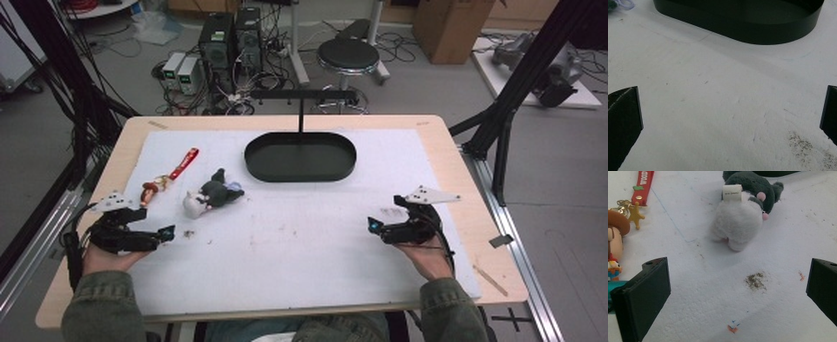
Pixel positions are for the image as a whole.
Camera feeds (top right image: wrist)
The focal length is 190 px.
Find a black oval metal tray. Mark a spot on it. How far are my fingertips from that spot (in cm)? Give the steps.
Where the fingertips would meet: at (725, 96), depth ≈ 11.2 cm
Black oval metal tray: at (787, 31), depth ≈ 22.8 cm
Ahead = object depth - fingertip depth = 22.8 - 11.2 = 11.6 cm
Right of the fingertips ≈ 8.5 cm
Down from the fingertips ≈ -7.2 cm
Straight-line distance = √(ahead² + right² + down²) = √(11.6² + 8.5² + (-7.2)²) = 16.1 cm
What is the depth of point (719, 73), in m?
0.216
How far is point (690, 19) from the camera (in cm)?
28.9
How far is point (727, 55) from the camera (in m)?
0.237
